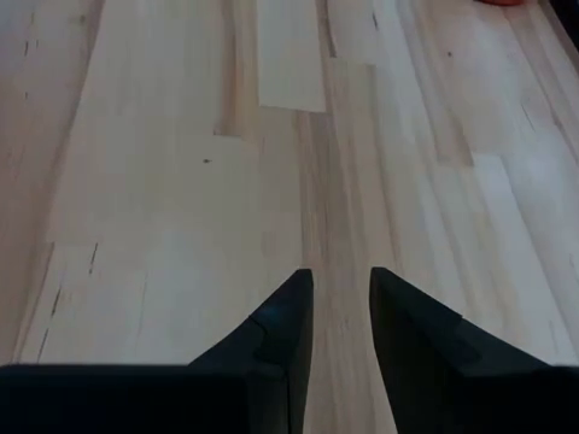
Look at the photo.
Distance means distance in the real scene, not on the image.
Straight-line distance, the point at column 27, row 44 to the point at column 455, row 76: 10.7 in.
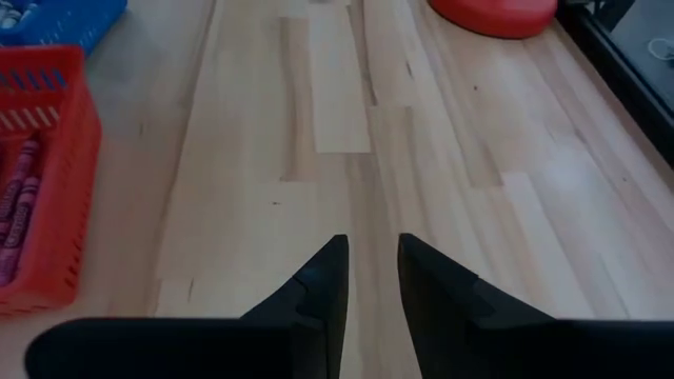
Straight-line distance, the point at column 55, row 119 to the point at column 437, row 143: 10.5 in.
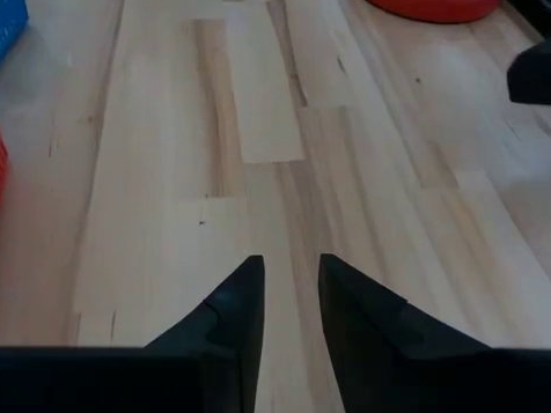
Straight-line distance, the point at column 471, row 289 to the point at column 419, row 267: 1.1 in.
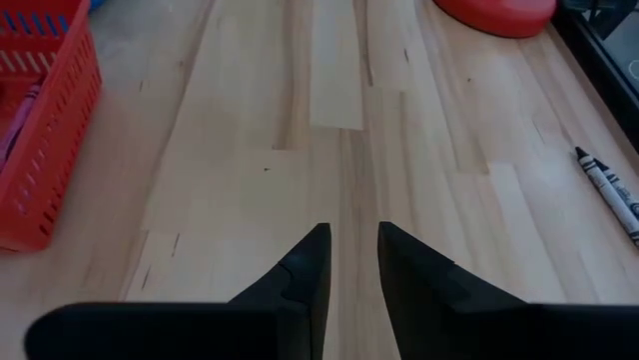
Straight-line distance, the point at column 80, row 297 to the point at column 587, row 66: 18.7 in.
